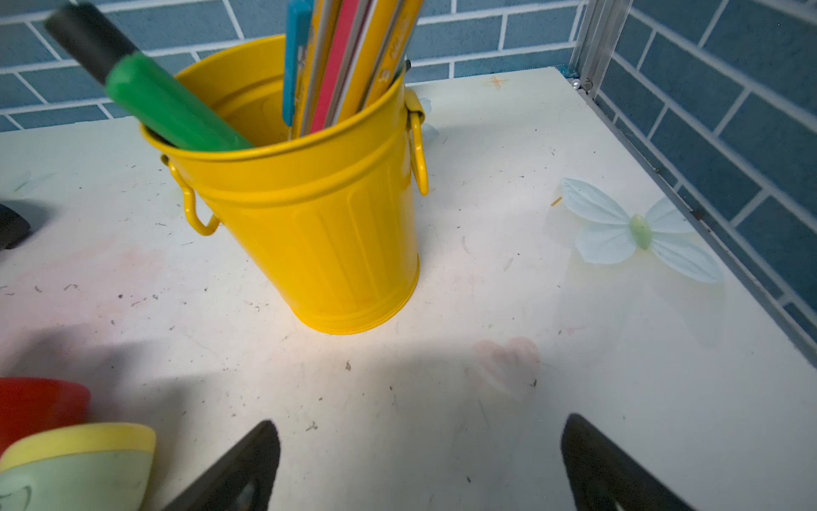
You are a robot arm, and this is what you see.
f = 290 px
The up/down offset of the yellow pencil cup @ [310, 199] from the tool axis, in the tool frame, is 62 millimeters up.
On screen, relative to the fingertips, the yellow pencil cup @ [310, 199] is higher.
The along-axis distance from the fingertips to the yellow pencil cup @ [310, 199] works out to 35 millimeters.
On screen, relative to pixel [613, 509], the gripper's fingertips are higher.
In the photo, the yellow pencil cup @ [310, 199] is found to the left of the gripper.
